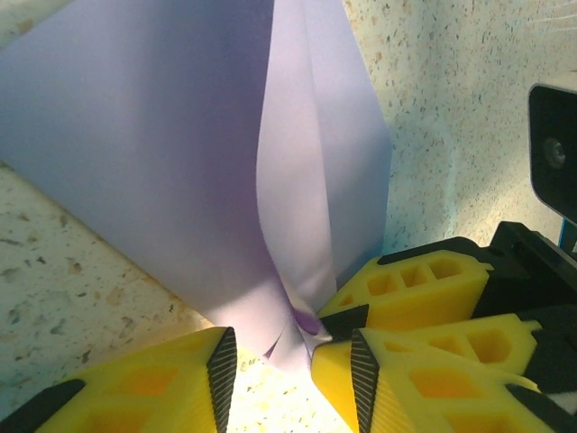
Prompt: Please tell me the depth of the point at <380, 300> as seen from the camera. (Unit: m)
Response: 0.122

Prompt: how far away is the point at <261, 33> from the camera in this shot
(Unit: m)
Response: 0.093

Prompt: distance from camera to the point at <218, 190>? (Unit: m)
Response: 0.093

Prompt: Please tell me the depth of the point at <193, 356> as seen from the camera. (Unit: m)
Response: 0.073

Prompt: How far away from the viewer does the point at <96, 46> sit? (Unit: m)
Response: 0.068

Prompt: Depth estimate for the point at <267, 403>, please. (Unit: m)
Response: 0.124

